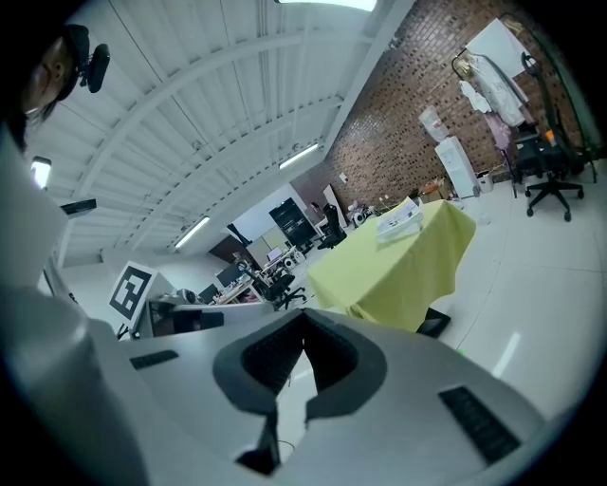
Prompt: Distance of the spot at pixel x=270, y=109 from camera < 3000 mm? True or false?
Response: True

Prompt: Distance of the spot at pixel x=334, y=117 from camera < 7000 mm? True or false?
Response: True

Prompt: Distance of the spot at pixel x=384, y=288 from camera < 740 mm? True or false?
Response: True

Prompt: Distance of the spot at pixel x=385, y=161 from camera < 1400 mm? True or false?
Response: False

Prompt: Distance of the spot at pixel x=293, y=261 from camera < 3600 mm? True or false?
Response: False

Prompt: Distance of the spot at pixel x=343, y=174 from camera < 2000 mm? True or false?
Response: False

